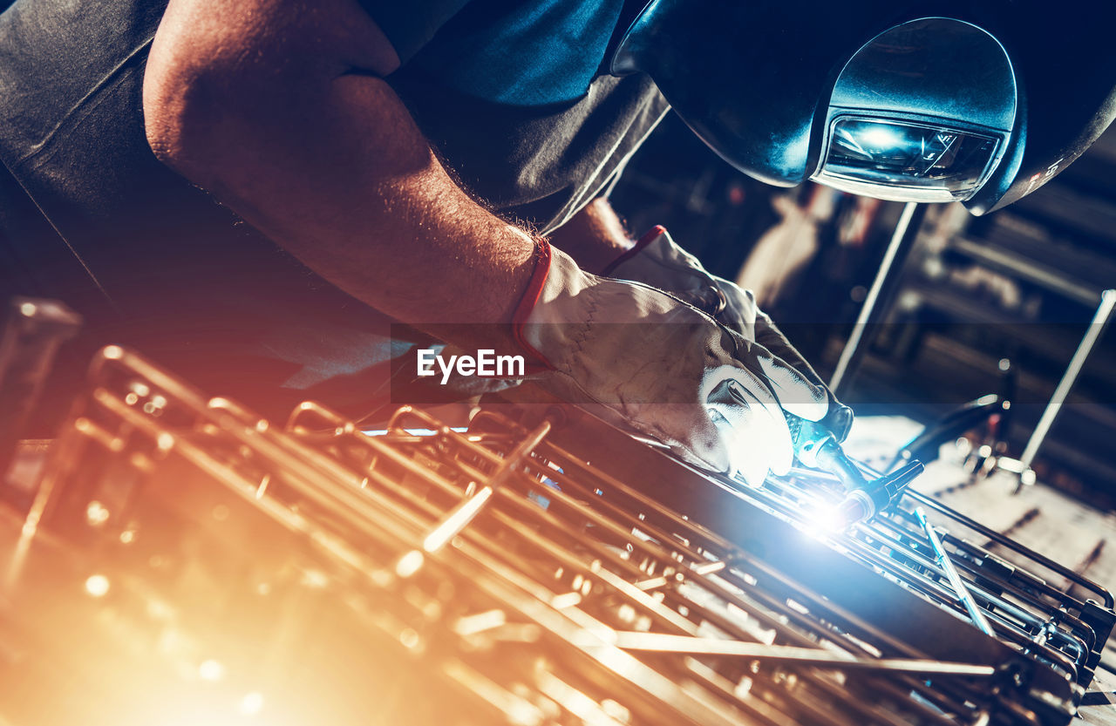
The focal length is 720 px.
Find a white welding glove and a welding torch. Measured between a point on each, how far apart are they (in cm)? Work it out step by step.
White welding glove: at (664, 369), depth ≈ 50.3 cm
Welding torch: at (848, 471), depth ≈ 49.4 cm
Gap across the image ≈ 14.2 cm
Depth gap = 50.3 - 49.4 = 0.9 cm
Total distance = sqrt(gap across the image^2 + depth gap^2) = sqrt(14.2^2 + 0.9^2) = 14.2 cm
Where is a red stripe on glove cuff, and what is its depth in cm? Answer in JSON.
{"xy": [533, 300], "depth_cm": 48.0}
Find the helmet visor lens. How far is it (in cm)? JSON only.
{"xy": [905, 159], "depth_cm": 48.2}
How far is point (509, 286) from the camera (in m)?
0.479
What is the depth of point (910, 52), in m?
0.444
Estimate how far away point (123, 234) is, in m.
0.481
